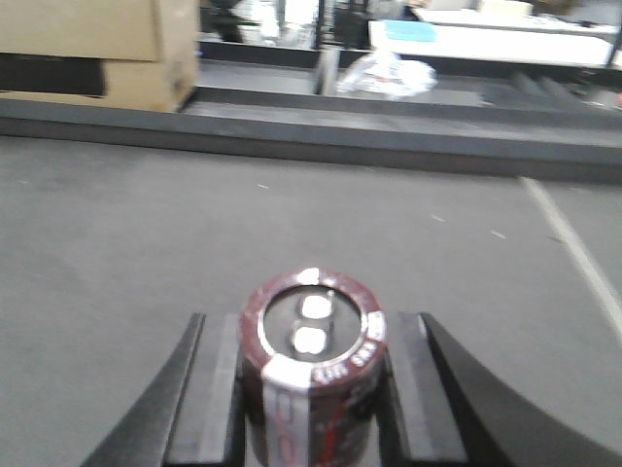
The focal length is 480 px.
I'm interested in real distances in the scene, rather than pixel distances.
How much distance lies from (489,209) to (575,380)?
36.2 centimetres

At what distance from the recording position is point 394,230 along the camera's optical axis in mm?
770

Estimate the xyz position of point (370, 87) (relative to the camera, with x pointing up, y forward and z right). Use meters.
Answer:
(0.431, 1.590, 0.194)

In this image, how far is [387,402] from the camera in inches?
3.57

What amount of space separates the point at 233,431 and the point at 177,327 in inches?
20.35

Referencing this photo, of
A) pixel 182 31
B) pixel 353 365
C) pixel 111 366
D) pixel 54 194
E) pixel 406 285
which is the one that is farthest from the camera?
pixel 182 31

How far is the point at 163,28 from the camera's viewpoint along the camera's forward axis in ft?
2.937

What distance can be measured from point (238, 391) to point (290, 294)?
0.025 meters

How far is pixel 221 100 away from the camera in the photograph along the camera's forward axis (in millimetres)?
1195

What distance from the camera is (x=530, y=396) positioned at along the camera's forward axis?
51.5cm

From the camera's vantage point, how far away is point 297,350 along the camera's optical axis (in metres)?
0.094

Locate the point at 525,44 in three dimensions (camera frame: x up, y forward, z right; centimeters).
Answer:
(80.5, 225.6, 98.7)

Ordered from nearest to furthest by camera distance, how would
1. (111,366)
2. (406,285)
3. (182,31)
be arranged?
(111,366)
(406,285)
(182,31)

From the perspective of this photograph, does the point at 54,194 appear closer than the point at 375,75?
Yes

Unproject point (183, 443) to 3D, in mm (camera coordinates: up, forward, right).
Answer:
(-34, 74, -20)

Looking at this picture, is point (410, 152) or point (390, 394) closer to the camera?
point (390, 394)

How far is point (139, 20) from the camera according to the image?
86.9 cm

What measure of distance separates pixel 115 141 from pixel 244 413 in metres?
0.976

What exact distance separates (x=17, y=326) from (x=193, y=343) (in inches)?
22.08

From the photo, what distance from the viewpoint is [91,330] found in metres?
0.557

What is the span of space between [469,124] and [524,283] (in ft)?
1.942

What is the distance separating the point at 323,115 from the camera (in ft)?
3.789
